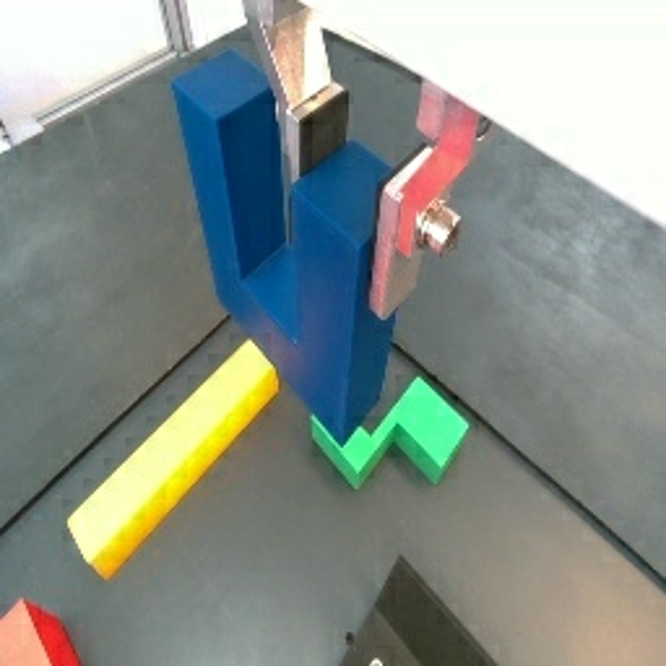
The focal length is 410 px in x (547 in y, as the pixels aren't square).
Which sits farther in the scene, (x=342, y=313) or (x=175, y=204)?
(x=175, y=204)

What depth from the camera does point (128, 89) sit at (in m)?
0.41

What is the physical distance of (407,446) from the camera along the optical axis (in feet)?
1.27

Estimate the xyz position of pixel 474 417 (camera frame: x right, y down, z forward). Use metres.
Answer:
(0.153, 0.063, 0.415)

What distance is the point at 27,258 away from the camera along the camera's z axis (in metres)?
0.36

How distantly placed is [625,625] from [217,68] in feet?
1.36

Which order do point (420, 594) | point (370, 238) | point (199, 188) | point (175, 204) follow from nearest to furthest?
point (370, 238)
point (199, 188)
point (420, 594)
point (175, 204)

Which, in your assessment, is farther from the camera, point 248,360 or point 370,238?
point 248,360

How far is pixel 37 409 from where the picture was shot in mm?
370

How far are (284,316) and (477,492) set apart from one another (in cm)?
26.7

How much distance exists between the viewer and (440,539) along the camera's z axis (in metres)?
0.36

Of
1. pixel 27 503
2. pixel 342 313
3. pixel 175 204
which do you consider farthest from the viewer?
pixel 175 204

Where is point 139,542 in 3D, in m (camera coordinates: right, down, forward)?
(-0.163, 0.136, 0.355)

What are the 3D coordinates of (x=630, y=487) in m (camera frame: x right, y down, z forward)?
(0.267, 0.100, 0.352)

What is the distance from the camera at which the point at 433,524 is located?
36.4 centimetres

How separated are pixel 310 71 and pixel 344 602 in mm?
305

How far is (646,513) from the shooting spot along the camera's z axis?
0.35 m

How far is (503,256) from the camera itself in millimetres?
399

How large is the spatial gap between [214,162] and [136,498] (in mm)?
255

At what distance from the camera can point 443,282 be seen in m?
0.43

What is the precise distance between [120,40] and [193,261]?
53.7 centimetres

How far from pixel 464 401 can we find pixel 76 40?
2.595ft

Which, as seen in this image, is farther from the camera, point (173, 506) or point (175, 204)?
point (175, 204)
